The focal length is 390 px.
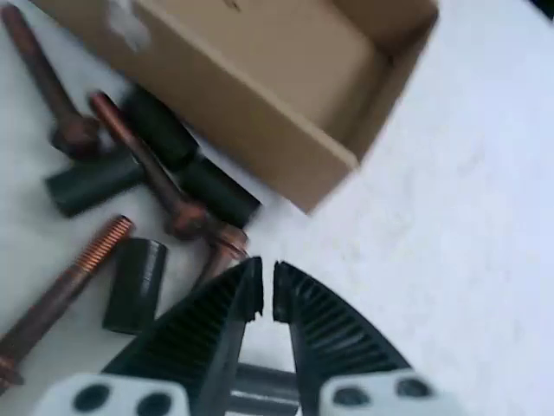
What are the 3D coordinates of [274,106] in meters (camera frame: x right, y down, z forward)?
(-0.004, -0.039, 0.148)

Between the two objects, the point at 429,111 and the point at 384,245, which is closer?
the point at 384,245

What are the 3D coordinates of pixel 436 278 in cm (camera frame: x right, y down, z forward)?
(8.3, 3.9, 21.7)

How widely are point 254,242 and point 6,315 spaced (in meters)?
0.099

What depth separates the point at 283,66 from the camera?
223mm

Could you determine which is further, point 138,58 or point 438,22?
point 438,22

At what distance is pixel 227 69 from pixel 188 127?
0.177ft

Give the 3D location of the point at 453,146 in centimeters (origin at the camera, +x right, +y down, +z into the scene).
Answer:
(11.0, -4.1, 25.8)

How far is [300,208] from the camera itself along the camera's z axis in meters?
0.197

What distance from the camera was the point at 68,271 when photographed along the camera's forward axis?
0.144 meters

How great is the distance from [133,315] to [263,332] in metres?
0.056

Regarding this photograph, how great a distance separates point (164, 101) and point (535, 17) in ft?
1.214

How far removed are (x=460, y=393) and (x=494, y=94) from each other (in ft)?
0.709

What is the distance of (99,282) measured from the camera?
0.154 meters

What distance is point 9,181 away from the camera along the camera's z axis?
0.154m

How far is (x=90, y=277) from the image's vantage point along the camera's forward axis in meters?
0.148

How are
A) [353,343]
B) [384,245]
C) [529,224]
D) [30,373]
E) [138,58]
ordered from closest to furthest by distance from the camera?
[353,343], [30,373], [138,58], [384,245], [529,224]

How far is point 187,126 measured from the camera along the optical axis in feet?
0.626

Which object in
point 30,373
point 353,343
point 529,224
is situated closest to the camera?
point 353,343

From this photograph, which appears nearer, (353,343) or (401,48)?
(353,343)

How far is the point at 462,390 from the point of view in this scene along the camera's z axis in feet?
0.657

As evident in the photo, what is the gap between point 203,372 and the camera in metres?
0.082

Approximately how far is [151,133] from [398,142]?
14.7cm
